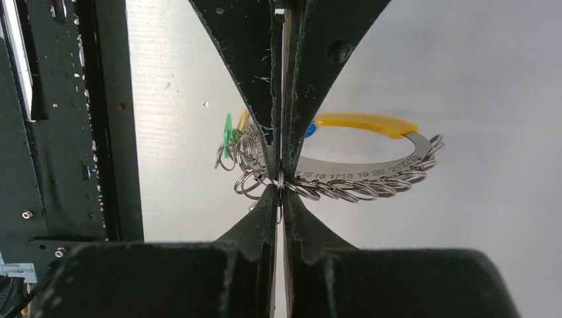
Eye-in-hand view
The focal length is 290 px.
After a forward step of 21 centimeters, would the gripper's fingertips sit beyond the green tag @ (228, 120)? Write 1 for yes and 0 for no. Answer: 1
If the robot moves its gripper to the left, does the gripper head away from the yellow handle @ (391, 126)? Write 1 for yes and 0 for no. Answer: 1
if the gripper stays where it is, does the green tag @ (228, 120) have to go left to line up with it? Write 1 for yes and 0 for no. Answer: 0
